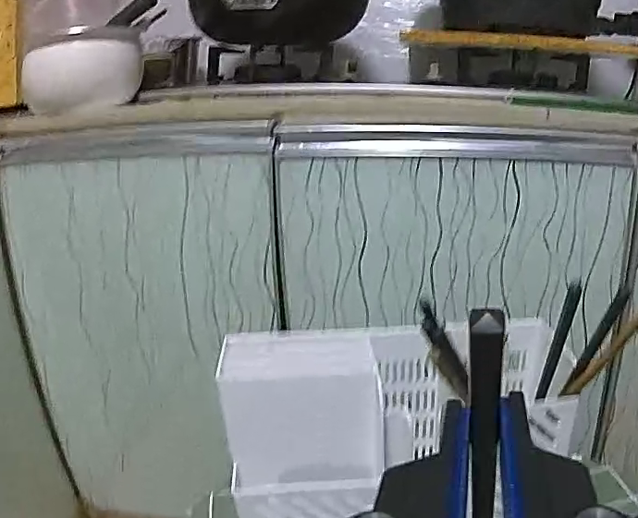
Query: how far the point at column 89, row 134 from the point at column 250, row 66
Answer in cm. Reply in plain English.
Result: From the point at column 89, row 134 to the point at column 250, row 66 it is 32 centimeters.
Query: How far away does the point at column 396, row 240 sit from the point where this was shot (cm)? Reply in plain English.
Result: The point at column 396, row 240 has a depth from the camera of 70 centimeters.
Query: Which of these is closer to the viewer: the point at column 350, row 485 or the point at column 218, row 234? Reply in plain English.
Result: Comparing the point at column 350, row 485 with the point at column 218, row 234, the nearer to the camera is the point at column 350, row 485.
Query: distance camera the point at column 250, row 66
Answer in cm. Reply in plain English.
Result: Seen from the camera, the point at column 250, row 66 lies at a depth of 92 centimeters.
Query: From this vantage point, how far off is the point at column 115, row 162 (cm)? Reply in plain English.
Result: The z-distance from the camera to the point at column 115, row 162 is 72 centimeters.
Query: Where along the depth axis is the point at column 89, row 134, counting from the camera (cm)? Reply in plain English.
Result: The point at column 89, row 134 has a depth from the camera of 72 centimeters.
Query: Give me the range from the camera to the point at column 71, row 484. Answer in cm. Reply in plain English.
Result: Relative to the camera, the point at column 71, row 484 sits at a depth of 95 centimeters.
